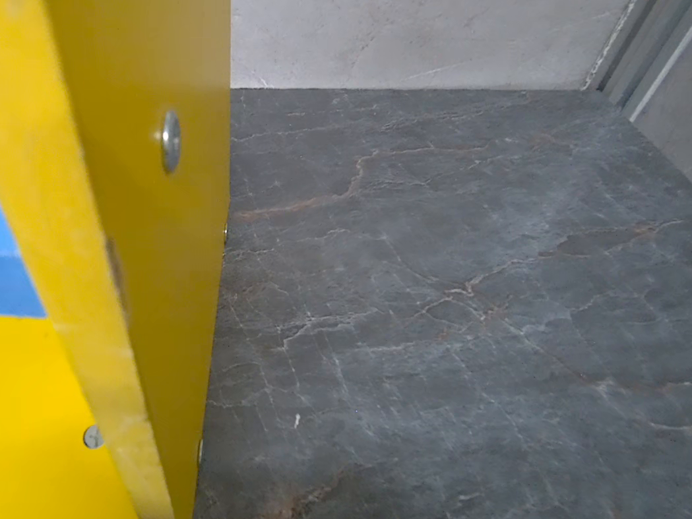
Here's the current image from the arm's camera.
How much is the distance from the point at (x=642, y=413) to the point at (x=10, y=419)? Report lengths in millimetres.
approx. 272 millimetres
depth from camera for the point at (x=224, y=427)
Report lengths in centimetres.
approx. 18 centimetres
